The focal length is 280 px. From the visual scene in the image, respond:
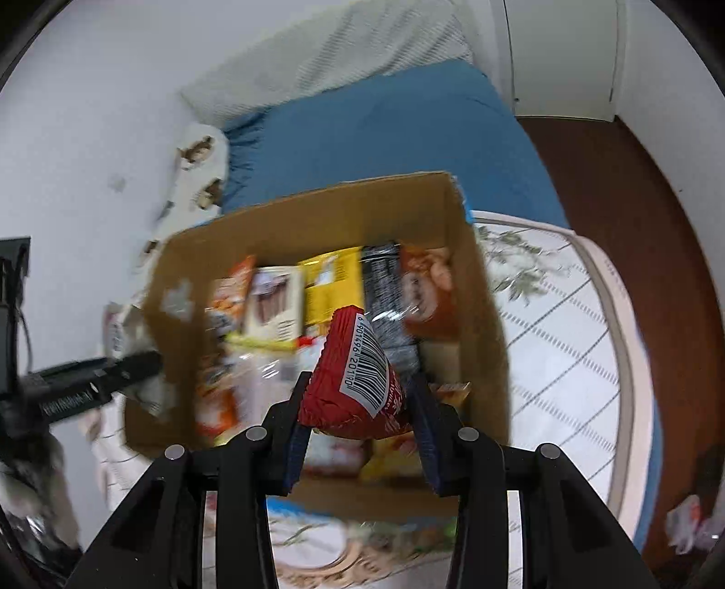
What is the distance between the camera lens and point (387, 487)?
0.191m

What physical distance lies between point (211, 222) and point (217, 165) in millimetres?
1088

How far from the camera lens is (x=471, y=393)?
192 mm

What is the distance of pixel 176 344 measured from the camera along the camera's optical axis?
28.4cm

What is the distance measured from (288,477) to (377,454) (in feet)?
0.523

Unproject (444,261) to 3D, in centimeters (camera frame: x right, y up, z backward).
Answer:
(8.0, 3.3, -26.8)

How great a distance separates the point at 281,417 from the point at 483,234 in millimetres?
308

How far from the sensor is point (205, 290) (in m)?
0.343

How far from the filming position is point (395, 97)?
0.942m

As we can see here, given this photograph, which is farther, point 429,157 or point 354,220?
point 429,157

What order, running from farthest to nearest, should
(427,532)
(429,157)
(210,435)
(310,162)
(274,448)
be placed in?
(310,162) > (429,157) > (210,435) > (427,532) > (274,448)

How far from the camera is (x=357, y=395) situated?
0.086 m

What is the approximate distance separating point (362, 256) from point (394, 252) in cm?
3.1

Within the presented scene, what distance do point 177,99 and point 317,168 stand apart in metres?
1.106

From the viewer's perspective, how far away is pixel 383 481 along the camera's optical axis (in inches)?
7.58

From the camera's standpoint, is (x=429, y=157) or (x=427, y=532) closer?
(x=427, y=532)

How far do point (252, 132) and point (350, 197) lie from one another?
1302 millimetres

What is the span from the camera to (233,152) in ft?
3.830

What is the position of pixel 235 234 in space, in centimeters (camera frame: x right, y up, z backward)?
(-13.5, 6.6, -27.5)

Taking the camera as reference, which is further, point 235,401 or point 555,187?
point 555,187

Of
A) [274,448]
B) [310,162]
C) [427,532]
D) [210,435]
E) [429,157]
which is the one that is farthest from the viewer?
[310,162]

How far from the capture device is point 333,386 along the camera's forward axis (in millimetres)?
85

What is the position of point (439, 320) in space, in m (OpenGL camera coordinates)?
(0.066, -0.022, -0.235)
